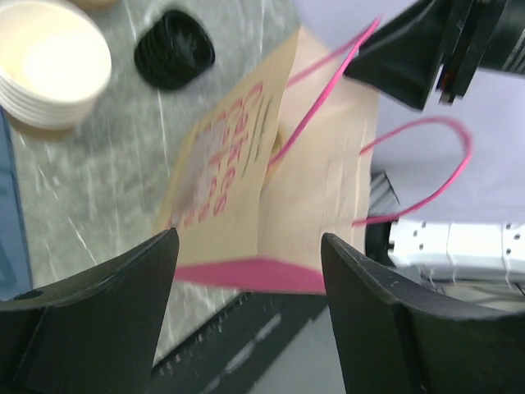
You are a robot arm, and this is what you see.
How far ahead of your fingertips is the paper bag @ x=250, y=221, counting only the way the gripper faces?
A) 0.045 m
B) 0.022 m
A
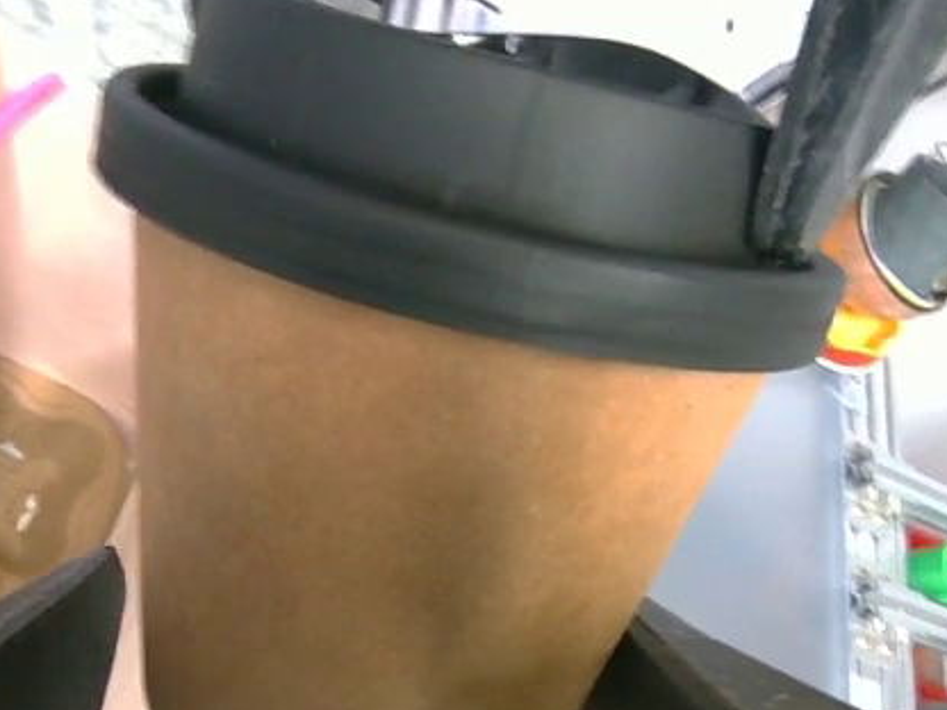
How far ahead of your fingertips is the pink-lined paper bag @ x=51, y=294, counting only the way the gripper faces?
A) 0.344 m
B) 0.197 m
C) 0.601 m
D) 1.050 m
B
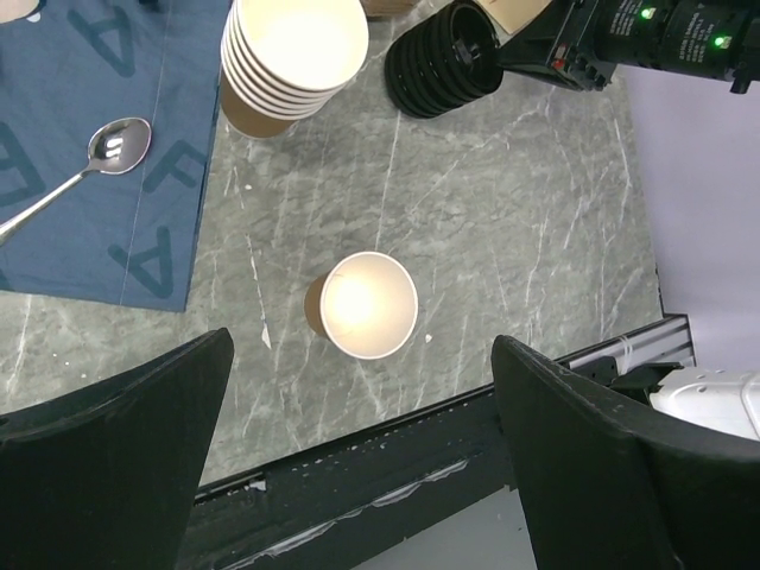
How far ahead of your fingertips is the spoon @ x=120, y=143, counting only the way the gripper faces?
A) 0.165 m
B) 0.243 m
B
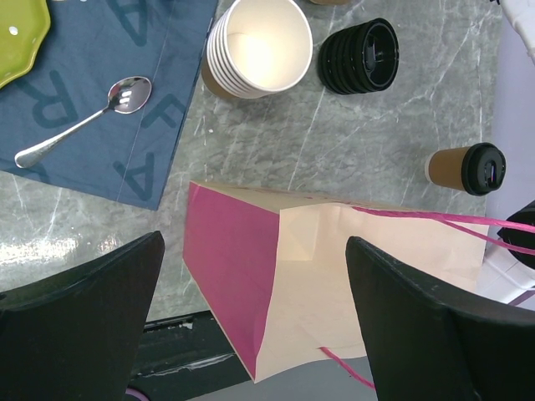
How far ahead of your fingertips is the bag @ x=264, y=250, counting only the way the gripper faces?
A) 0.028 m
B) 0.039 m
A
